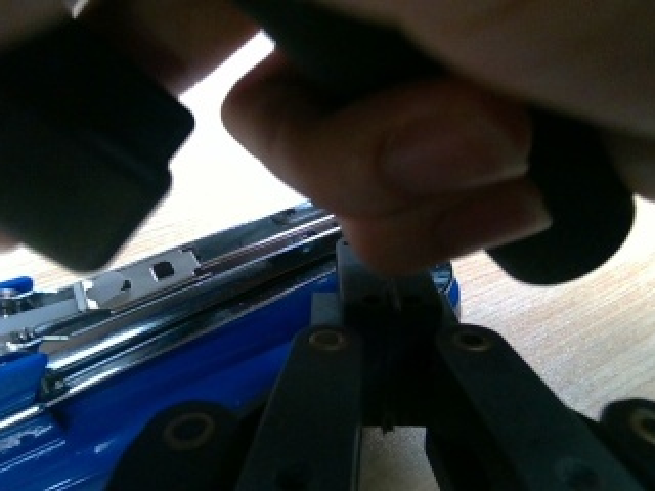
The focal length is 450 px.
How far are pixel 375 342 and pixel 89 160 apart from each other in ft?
0.219

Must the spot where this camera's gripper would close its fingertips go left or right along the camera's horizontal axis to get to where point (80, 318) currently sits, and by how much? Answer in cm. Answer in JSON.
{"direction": "left", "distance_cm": 5.9}

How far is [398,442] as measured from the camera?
0.103m

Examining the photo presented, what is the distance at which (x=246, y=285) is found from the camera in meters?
0.105

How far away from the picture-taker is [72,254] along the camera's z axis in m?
0.041

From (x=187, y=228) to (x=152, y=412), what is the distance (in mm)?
81

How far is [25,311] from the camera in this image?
0.290 ft

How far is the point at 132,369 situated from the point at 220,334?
19 mm

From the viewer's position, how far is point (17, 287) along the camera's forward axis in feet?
0.304

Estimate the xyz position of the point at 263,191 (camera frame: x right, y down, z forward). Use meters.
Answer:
(-0.026, -0.022, 0.182)

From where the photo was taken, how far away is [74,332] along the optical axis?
8.7cm

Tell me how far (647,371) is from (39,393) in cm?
14.7

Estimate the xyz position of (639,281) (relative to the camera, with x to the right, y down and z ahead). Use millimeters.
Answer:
(105, 12, 148)

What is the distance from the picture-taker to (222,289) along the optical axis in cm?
10.2

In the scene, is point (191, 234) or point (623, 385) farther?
point (191, 234)

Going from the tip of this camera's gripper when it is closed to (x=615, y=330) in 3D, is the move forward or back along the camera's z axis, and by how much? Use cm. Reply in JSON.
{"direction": "forward", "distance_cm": 1.8}

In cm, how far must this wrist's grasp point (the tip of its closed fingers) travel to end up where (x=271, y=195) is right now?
7.9

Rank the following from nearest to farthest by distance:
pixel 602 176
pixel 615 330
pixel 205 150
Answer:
1. pixel 602 176
2. pixel 615 330
3. pixel 205 150

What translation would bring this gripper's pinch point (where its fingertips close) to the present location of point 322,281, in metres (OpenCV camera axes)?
(-0.011, 0.002, 0.001)

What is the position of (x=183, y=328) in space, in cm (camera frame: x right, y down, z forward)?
(-3.2, 1.8, 9.8)

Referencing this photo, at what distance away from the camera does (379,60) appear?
0.038 metres

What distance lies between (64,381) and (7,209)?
0.207 ft

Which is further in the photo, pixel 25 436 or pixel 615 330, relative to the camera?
pixel 615 330

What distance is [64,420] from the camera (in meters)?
0.088

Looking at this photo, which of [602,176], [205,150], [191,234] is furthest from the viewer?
[205,150]

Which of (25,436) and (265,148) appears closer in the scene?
(265,148)
